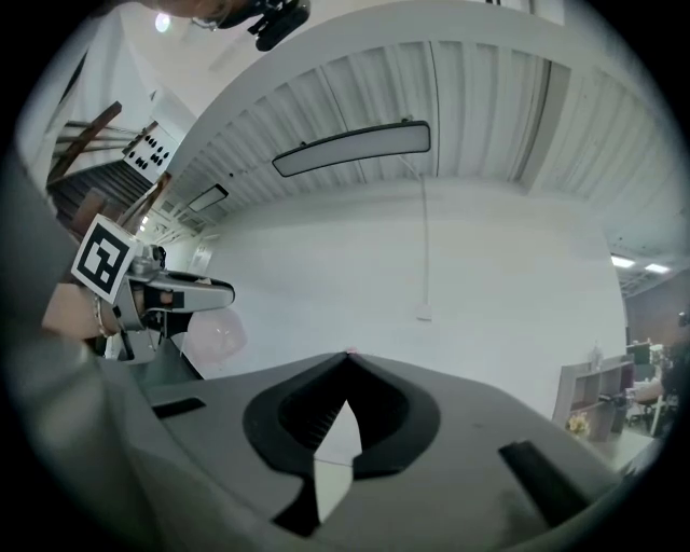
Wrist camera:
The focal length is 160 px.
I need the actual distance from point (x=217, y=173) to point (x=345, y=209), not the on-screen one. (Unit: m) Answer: Approx. 1.83m.
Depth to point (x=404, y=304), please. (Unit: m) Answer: Approx. 1.00m.
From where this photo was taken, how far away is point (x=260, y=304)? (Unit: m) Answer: Approx. 1.40m.
